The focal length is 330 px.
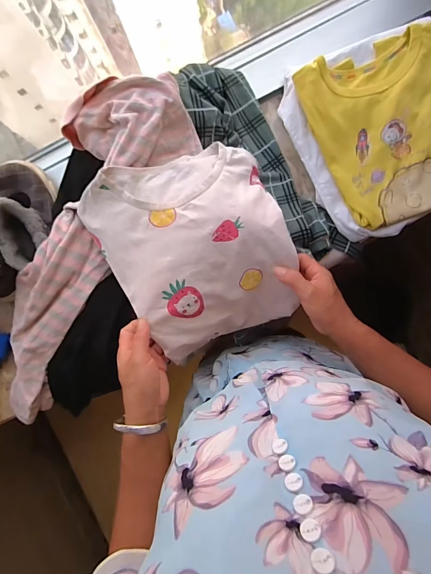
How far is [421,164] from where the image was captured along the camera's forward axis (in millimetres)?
512

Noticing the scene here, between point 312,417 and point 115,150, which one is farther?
point 115,150

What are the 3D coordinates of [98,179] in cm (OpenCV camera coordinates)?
(-16.2, -14.8, 45.0)

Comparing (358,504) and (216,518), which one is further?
(216,518)

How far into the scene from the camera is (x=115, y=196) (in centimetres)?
46.0

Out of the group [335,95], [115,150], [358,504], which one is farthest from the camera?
[335,95]

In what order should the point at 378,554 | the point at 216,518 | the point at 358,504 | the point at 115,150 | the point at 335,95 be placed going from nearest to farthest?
the point at 378,554
the point at 358,504
the point at 216,518
the point at 115,150
the point at 335,95

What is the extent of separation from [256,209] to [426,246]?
3.355 feet

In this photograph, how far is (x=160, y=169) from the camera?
1.574 ft

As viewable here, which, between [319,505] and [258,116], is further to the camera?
[258,116]

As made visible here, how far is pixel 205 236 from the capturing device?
438 millimetres

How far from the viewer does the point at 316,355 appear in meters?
0.512

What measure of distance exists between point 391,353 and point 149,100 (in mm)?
476

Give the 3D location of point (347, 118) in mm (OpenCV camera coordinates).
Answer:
(209, -268, 519)

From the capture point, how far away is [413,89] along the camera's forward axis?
50.9 centimetres

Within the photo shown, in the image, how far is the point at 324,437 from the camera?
0.258 m

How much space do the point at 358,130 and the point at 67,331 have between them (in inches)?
22.42

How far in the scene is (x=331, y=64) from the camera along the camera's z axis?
1.736 feet

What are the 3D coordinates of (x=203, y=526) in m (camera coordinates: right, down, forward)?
(-0.009, 0.174, 0.237)

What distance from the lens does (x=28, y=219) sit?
50.7cm

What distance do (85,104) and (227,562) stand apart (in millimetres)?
549

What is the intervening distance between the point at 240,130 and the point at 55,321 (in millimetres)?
440

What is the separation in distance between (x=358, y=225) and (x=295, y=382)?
303mm
